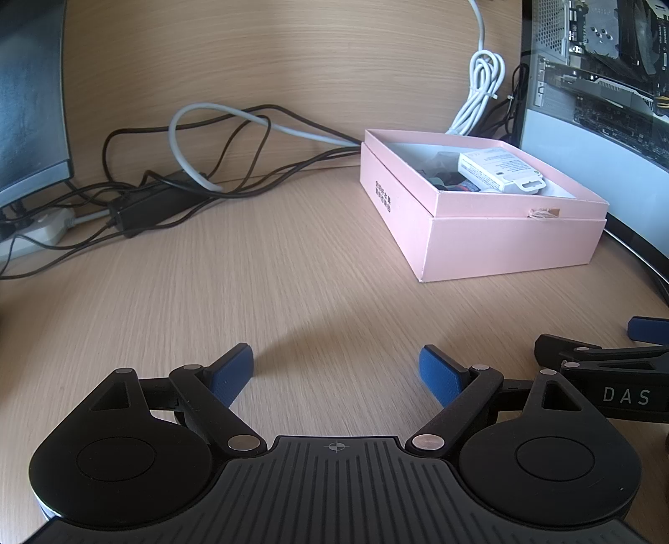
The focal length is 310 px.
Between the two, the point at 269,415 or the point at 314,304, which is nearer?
the point at 269,415

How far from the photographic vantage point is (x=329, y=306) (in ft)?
0.642

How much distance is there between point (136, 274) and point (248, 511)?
0.781ft

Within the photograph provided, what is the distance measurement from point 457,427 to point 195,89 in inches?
15.55

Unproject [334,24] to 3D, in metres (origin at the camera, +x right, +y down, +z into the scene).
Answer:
(-0.001, -0.308, 0.291)

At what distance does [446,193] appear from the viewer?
0.175m

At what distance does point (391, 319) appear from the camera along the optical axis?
186 mm

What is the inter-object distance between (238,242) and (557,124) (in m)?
0.407

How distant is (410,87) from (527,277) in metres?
0.304

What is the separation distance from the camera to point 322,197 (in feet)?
1.090

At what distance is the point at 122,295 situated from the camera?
0.200 m

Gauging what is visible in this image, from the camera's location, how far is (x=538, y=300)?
19.8 centimetres

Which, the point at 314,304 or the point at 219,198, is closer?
the point at 314,304

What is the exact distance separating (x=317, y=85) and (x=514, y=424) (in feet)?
1.289

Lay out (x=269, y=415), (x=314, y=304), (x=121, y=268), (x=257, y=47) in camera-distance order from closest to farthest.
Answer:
(x=269, y=415) < (x=314, y=304) < (x=121, y=268) < (x=257, y=47)

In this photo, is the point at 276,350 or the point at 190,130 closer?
the point at 276,350

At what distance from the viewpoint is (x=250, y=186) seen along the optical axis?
0.352 meters

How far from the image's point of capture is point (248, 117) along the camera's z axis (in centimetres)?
32.1

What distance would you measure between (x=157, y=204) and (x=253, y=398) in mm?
241

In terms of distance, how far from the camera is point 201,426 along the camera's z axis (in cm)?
6.5

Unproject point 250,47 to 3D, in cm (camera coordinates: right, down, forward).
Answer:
(-9.8, -26.8, 28.3)

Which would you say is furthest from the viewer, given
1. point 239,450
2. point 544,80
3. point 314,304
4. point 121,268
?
point 544,80

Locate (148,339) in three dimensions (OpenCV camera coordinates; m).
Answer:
(-0.116, 0.039, 0.168)
